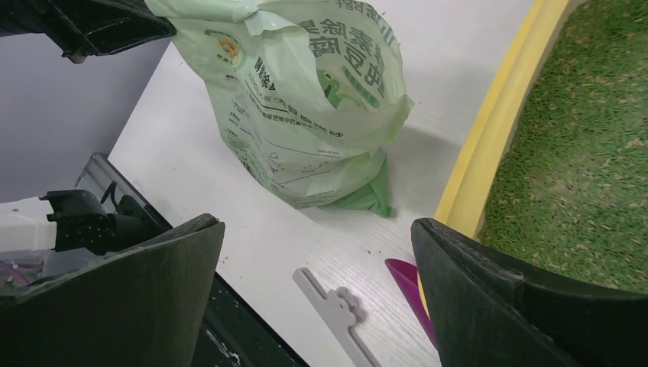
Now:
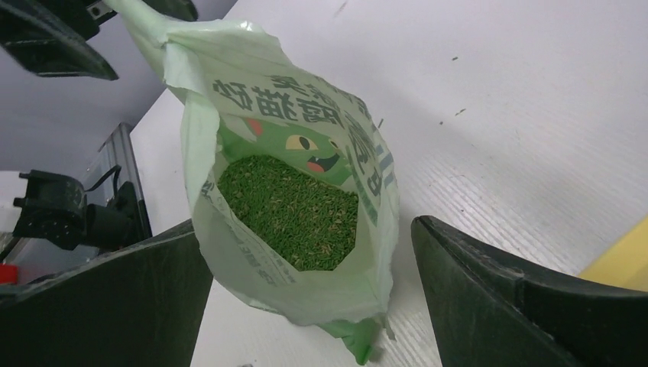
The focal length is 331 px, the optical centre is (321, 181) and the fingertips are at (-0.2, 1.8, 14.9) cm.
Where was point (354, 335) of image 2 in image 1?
[377, 201]
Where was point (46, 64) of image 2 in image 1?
[111, 45]
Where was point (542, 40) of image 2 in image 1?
out of view
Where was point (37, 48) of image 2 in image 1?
[109, 32]
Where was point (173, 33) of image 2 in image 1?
[262, 3]
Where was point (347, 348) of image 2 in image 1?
[375, 214]
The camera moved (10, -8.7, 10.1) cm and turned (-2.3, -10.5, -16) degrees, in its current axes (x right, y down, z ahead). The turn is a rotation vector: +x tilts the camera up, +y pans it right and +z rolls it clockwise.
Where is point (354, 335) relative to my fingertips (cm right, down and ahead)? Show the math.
In image 1: (377, 201)
Lens distortion: small
With the camera's turn undone = (377, 201) rotated by (2.3, 10.5, 16) degrees = (435, 212)
Shift in y = 212 - 335 = -123 px
Pixels from centre = 212 - 181 = 31 px
Depth = (focal length * move down - pixels from centre * move ahead) / shift = (331 * (-8.7) - 31 * 10.1) / (-123) = (-2879.7 - 313.1) / (-123) = -3192.8 / (-123) = 26.0 cm
Right of the camera = (x - centre x) * depth / focal length = (354 - 321) * 26.0 / 331 = 2.6 cm
Down from the camera = (y - centre y) * depth / focal length = (335 - 181) * 26.0 / 331 = 12.1 cm
From the fingertips = (right, down, depth) - fingertips = (2.6, 12.1, 26.0) - (-0.2, 1.8, 14.9) = (2.8, 10.3, 11.1) cm
If I closed now, would that point be between the fingertips? no
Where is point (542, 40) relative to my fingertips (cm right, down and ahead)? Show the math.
In image 1: out of view, so can't triangulate
Estimated depth ≈ 27.7 cm
Right of the camera ≈ 18.8 cm
Down from the camera ≈ -12.0 cm
From the fingertips = (right, down, depth) - fingertips = (18.8, -12.0, 27.7) - (-0.2, 1.8, 14.9) = (19.0, -13.8, 12.8) cm
If I closed now, would that point be between the fingertips? no
